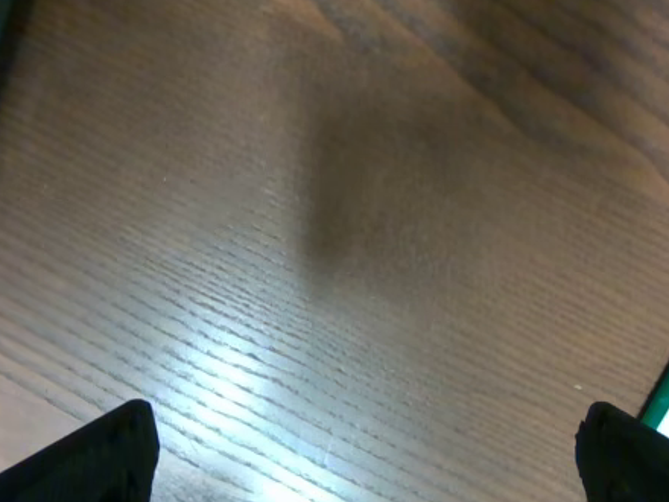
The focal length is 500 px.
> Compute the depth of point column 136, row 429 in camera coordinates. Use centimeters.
9.3 centimeters
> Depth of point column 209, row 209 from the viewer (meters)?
0.198 meters
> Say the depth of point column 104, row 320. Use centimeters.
20.4 centimeters
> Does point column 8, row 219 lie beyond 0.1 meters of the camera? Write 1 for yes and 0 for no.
1
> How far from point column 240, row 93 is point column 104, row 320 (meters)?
0.106 meters
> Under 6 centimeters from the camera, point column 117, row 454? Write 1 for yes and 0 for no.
0
